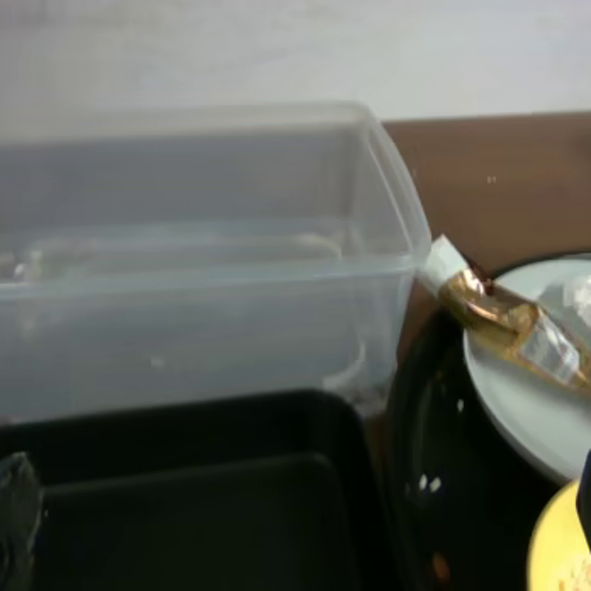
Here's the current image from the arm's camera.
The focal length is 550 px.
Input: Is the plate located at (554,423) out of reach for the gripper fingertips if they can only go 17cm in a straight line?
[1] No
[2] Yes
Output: 2
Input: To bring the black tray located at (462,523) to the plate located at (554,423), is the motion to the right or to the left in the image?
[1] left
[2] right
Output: 2
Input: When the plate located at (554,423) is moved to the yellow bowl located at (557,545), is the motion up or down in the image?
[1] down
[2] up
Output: 1
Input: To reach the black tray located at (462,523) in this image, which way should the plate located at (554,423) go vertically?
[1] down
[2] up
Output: 1
